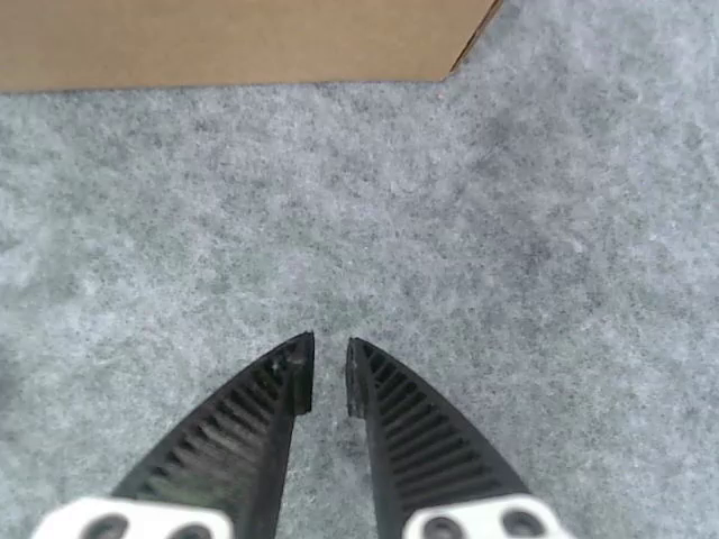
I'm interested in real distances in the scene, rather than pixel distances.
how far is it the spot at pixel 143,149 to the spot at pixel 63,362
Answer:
Approximately 74 mm
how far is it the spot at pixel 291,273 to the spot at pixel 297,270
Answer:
Approximately 2 mm
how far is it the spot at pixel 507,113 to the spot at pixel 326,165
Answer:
Approximately 69 mm
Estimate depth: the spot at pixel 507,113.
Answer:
Approximately 187 mm
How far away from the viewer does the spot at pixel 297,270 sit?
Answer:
Approximately 174 mm
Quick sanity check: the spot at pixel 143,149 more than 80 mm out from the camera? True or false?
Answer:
True
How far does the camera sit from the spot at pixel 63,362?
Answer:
Approximately 162 mm
